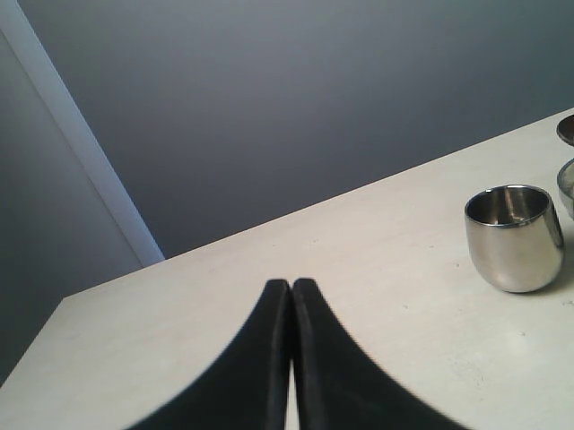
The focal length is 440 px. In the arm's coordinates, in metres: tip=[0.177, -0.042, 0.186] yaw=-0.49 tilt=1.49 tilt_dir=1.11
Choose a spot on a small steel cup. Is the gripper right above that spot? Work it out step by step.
Small steel cup: at (514, 237)
Going straight down, the gripper lands: below the image
Gap right in the image ≈ 0.144 m
Gap up in the image ≈ 0.227 m
Image right, in the arm's axes = (cos(yaw), sin(yaw)) = (cos(-0.49), sin(-0.49)) = (0.882, -0.471)
Image up, in the arm's axes = (-sin(yaw), cos(yaw)) = (0.471, 0.882)
Move = gap right * image right + gap up * image up = 0.144 * (0.882, -0.471) + 0.227 * (0.471, 0.882) = (0.234, 0.132) m
Target = tip + move = (0.177, -0.042) + (0.234, 0.132) = (0.411, 0.090) m
Distance to move = sqrt(0.234^2 + 0.132^2) = 0.269 m
Lined up (within 0.02 m)? 0.269 >= 0.02, so no
